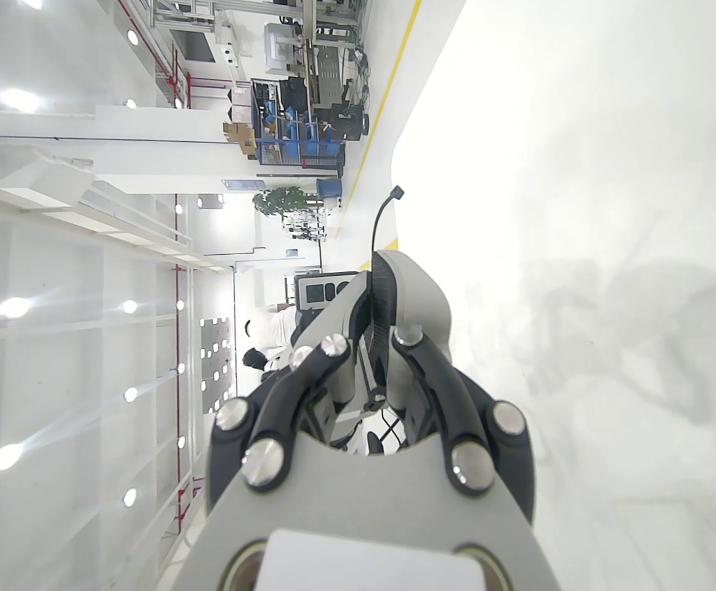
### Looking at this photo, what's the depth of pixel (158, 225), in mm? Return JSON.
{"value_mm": 6137}

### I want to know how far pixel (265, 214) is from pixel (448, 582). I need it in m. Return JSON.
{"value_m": 6.103}

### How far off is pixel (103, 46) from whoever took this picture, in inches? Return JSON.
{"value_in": 176.2}

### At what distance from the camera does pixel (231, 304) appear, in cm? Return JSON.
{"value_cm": 712.9}

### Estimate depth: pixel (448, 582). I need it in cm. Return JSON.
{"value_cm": 4.7}

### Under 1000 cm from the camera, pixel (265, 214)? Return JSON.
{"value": true}

